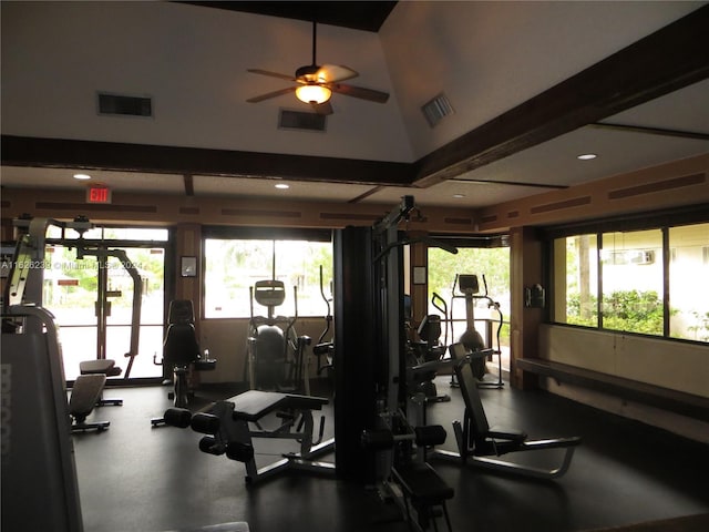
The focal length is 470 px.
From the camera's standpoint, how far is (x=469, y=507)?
10.2 ft

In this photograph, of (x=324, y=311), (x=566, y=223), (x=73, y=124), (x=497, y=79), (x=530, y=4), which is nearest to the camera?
(x=530, y=4)

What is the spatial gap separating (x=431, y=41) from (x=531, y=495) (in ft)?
10.7

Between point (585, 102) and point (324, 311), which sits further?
point (324, 311)

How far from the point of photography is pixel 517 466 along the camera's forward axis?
368cm

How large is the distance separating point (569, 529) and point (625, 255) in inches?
138

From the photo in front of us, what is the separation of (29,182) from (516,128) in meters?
5.19

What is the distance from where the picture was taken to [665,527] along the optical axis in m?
2.84

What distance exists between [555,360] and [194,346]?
4634mm

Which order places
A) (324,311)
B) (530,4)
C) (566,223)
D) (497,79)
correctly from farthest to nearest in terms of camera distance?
(324,311) > (566,223) > (497,79) > (530,4)

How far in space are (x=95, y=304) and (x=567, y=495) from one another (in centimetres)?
597

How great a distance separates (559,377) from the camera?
5578 mm

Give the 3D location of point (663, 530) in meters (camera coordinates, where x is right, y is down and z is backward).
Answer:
(1.85, 1.59, -2.80)

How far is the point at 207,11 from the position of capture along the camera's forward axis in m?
3.25

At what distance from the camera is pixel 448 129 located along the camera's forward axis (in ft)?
12.7

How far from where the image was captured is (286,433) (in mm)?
3602

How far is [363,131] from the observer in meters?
4.24

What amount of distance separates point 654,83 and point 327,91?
185 centimetres

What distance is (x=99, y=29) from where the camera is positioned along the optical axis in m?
3.20

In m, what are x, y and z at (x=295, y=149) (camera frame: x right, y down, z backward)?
(-0.55, -1.08, -4.30)

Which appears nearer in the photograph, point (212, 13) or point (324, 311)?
point (212, 13)

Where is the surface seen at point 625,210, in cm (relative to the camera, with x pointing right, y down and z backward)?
(276, -57, -475)

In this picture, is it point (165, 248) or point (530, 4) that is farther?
point (165, 248)
